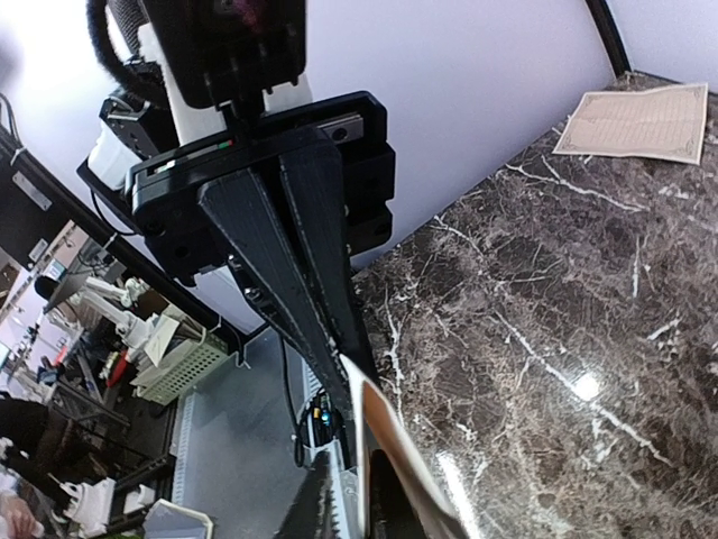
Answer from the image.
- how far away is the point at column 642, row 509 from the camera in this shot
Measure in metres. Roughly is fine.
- 0.21m.
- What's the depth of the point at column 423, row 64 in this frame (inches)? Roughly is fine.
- It's about 22in away.
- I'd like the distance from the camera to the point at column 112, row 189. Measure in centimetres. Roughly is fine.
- It's 38cm away.
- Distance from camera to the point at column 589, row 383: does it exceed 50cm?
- No.
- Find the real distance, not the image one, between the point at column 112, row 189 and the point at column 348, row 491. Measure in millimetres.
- Roughly 451mm.
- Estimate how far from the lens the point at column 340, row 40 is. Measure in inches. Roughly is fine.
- Looks like 21in.
